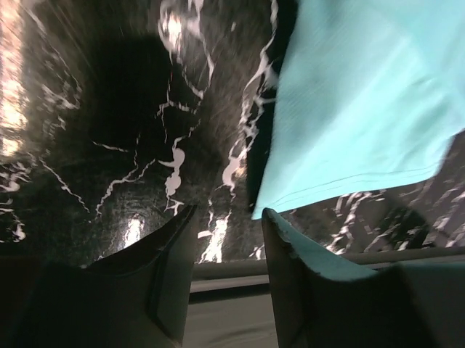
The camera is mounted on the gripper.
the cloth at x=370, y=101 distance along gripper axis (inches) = 2.6
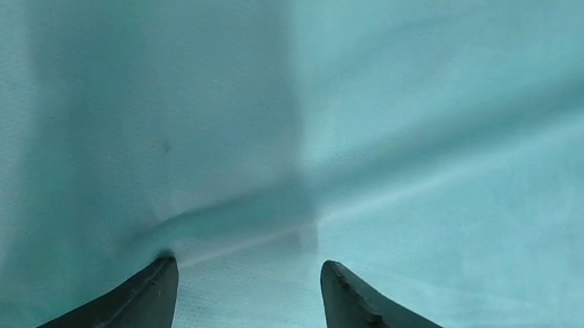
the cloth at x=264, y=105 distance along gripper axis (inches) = 1.1
